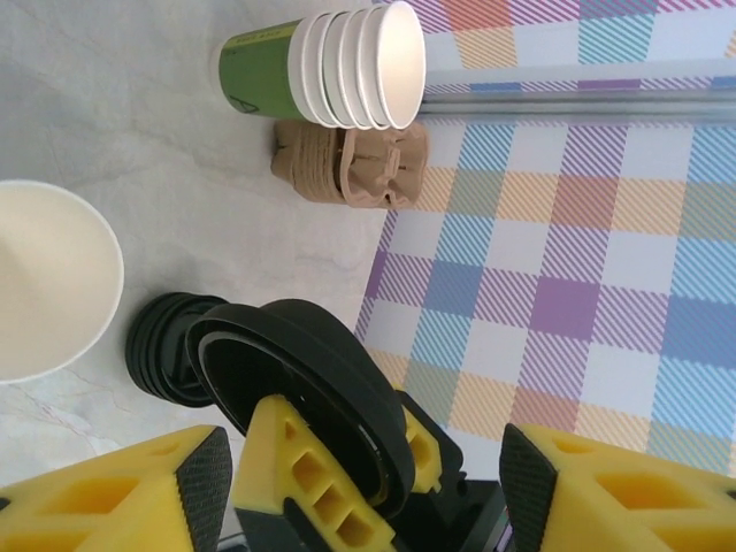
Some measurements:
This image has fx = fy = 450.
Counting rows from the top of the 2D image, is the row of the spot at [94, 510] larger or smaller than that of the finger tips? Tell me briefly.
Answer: The row number is larger for the spot at [94, 510].
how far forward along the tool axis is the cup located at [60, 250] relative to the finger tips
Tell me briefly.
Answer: 15.6 centimeters.
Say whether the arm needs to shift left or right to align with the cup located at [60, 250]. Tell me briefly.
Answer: Left, I think.
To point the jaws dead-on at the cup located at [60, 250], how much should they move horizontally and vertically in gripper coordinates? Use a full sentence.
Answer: It's 16.3 centimeters to the left and 2.0 centimeters down in the gripper's frame.
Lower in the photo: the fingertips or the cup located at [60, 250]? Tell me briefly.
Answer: In the photo, the fingertips appear lower than the cup located at [60, 250].
